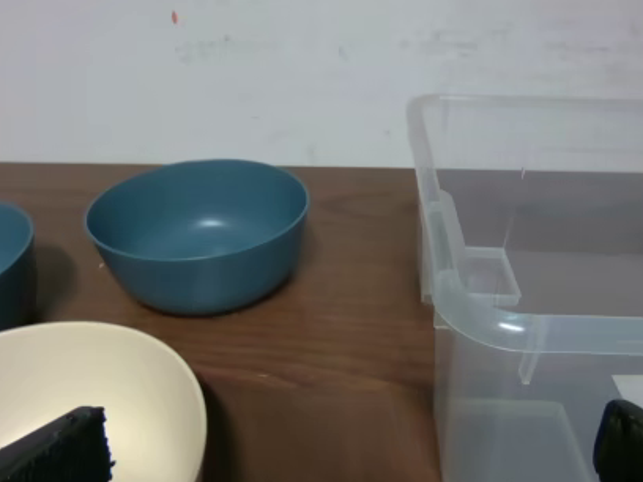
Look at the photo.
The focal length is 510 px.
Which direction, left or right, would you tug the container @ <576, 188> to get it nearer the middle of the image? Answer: Left
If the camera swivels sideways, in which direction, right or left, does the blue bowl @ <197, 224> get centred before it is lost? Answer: Left
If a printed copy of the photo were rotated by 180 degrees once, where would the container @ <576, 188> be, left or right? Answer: Left
